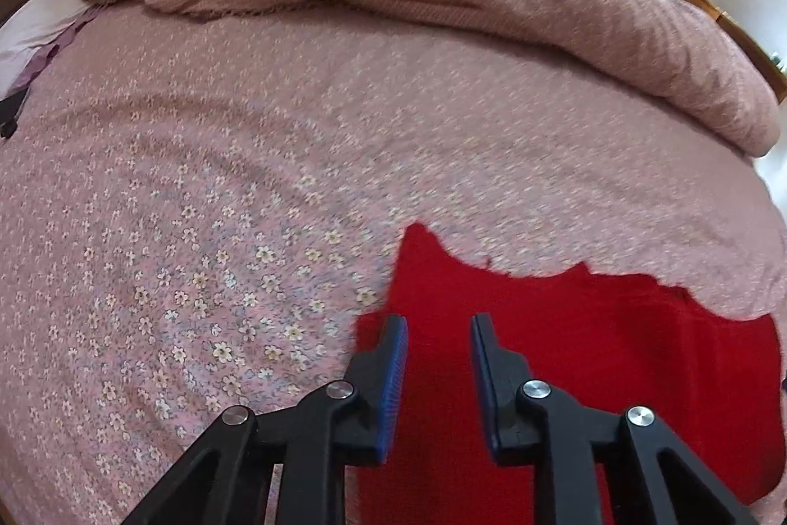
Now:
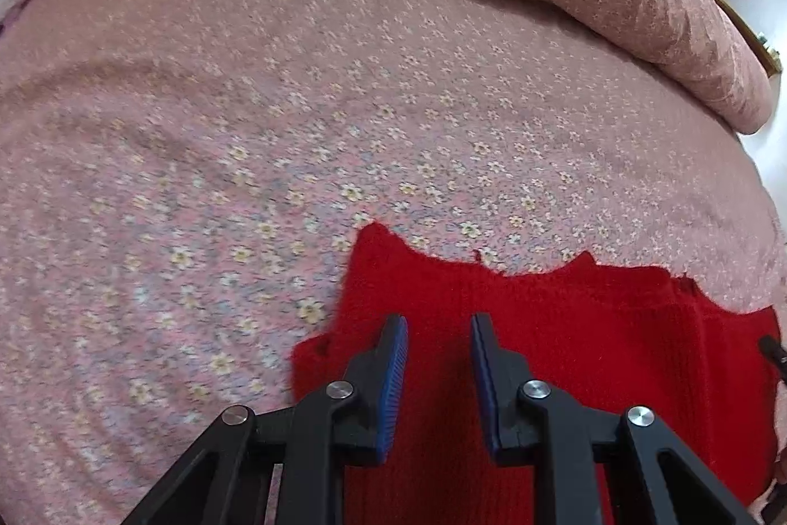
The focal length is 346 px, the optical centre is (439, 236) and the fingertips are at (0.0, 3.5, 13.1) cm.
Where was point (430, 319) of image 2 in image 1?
[444, 319]
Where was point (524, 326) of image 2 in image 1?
[526, 328]
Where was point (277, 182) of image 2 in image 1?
[340, 203]
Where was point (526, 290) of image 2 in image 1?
[528, 293]
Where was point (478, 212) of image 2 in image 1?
[494, 230]
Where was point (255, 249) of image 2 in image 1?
[324, 251]
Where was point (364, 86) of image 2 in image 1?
[404, 130]
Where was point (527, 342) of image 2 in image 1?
[528, 342]
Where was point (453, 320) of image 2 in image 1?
[461, 320]
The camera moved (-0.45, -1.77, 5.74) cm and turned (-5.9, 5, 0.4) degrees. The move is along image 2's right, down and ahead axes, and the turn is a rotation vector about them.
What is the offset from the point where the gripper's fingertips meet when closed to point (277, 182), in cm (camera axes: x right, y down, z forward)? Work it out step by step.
Match in image 1: (340, 203)
Lens distortion: too large to triangulate
Depth ~ 16.7 cm
Right of the camera ~ -8.5 cm
Down from the camera ~ -2.8 cm
Offset = (right, down, depth) - fingertips = (-8.5, -2.8, 16.7) - (0.0, 3.5, 13.1) = (-8.5, -6.3, 3.6) cm
Between the fingers? no
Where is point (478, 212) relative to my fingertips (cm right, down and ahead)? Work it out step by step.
Match in image 1: (494, 230)
Lens distortion: small
Without the rotation = (494, 230) rotated by (5.9, -5, -0.4) degrees = (463, 194)
Disparity in y = 194 - 212 = -18 px
Pixels from centre = 194 - 236 = -42 px
Depth = (focal length * move down - pixels from centre * move ahead) / disparity = (346 * (-1.77) - (-42) * 5.74) / (-18) = (-612.42 - (-241.08)) / (-18) = -371.34 / (-18) = 20.6 cm
Right of the camera = (x - centre x) * depth / focal length = (478 - 439) * 20.6 / 346 = 2.3 cm
Down from the camera = (y - centre y) * depth / focal length = (212 - 236) * 20.6 / 346 = -1.4 cm
Offset = (right, down, depth) - fingertips = (2.3, -1.4, 20.6) - (0.0, 3.5, 13.1) = (2.3, -4.9, 7.5) cm
Between the fingers? no
